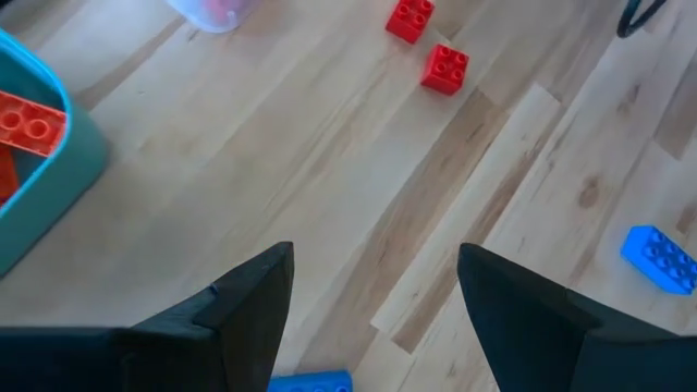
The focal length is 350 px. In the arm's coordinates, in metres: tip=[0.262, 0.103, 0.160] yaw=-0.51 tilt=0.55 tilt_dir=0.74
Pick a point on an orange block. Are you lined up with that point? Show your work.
Orange block: pixel (27, 122)
Spot straight below the gripper: (321, 259)
Gap right in the image ~ -0.203 m
Gap up in the image ~ 0.091 m
Image right, in the arm's axes = (cos(yaw), sin(yaw)) = (cos(-0.51), sin(-0.51)) = (0.873, -0.488)
Image up, in the arm's axes = (-sin(yaw), cos(yaw)) = (0.488, 0.873)
Move = gap right * image right + gap up * image up = -0.203 * (0.873, -0.488) + 0.091 * (0.488, 0.873) = (-0.133, 0.179) m
Goal = tip + move = (0.262, 0.103) + (-0.133, 0.179) = (0.129, 0.282) m
Distance to move = sqrt((-0.133)**2 + 0.179**2) = 0.223 m
Lined up (within 0.02 m)? 0.223 >= 0.02, so no
